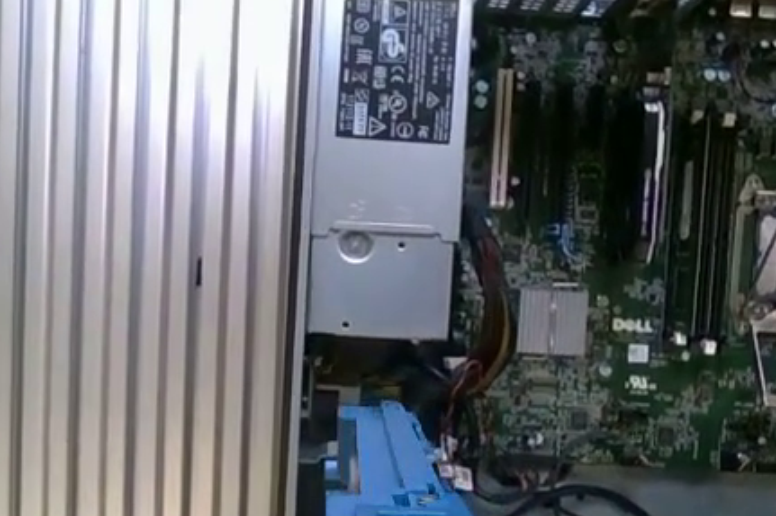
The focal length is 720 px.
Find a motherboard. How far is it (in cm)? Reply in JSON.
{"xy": [703, 218], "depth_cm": 46.0}
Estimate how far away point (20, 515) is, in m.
0.500
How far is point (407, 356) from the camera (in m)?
0.414
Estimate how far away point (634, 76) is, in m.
0.460
